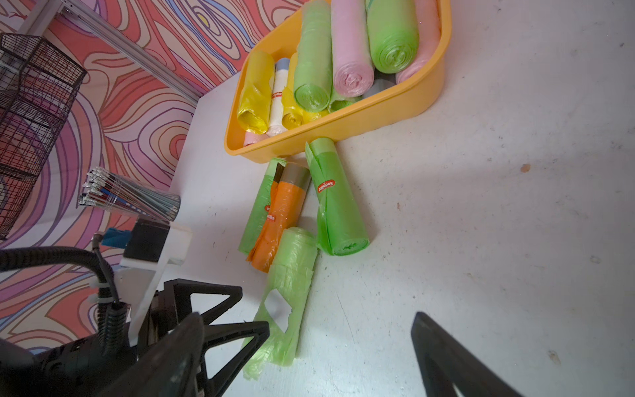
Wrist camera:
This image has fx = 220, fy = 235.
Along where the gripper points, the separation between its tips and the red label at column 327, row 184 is nineteen centimetres.
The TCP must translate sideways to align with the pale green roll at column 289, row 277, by two centimetres to the left.
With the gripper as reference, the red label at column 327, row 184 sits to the right.
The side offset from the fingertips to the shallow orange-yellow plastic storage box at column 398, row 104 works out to ten centimetres to the right.
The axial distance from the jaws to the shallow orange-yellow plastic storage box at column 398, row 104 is nineteen centimetres.
